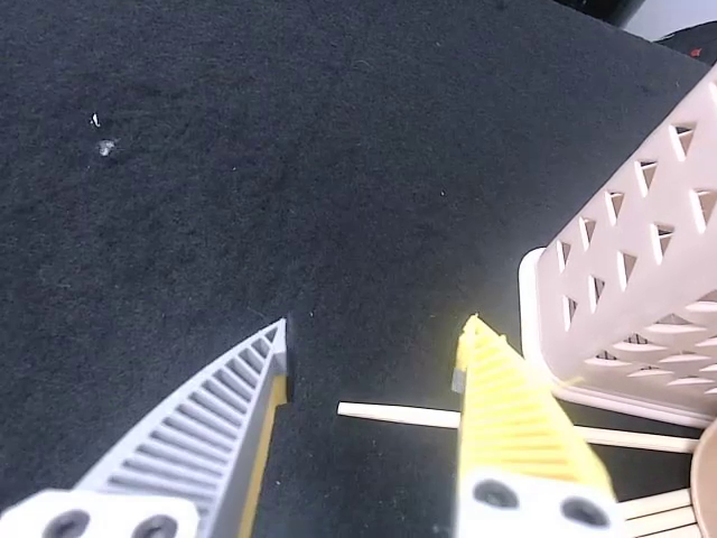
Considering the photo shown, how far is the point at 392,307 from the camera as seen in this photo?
214mm

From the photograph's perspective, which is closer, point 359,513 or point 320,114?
point 359,513

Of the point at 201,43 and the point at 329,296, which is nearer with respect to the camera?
the point at 329,296

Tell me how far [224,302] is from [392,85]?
16.5cm

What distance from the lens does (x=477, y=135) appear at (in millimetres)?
282

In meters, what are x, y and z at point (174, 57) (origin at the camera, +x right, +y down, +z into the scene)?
(-0.090, -0.107, 0.269)

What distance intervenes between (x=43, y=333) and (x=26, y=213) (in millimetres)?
55

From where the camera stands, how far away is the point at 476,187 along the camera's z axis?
0.854 feet

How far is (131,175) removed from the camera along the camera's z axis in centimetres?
22.5

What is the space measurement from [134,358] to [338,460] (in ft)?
0.265

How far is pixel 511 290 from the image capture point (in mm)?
230

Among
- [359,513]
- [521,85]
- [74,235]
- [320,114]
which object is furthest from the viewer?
[521,85]

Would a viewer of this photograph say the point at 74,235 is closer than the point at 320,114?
Yes

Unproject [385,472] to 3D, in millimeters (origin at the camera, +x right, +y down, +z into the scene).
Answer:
(14, 73, 178)

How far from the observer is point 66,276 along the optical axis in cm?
19.5

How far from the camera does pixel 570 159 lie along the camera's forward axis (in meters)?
0.286

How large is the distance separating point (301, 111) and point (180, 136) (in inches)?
2.48

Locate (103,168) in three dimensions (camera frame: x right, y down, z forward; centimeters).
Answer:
(-10.6, -4.1, 22.4)

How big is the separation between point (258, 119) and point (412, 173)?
82mm

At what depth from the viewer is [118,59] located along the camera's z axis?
10.24 inches

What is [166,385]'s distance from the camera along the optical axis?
0.180 metres

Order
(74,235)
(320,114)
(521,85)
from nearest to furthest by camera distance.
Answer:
(74,235) < (320,114) < (521,85)

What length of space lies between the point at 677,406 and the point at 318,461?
0.469 feet
